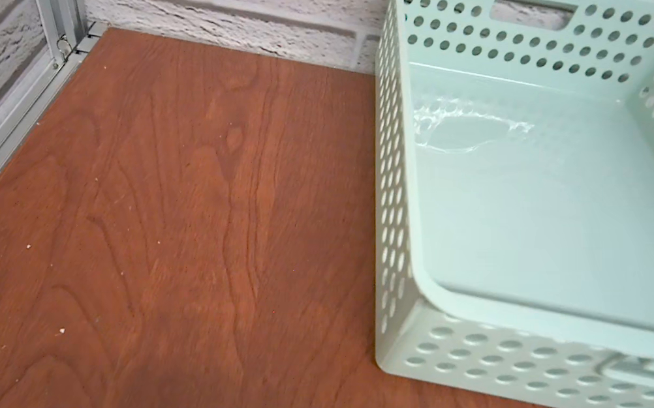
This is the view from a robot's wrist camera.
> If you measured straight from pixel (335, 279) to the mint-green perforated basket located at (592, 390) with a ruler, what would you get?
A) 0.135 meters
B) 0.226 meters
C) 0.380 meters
A
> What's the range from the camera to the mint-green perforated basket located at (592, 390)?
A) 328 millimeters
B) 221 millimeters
B
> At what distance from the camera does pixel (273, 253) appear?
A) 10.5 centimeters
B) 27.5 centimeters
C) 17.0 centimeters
B
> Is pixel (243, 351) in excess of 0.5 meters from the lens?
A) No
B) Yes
A
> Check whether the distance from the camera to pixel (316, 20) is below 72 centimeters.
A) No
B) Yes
B
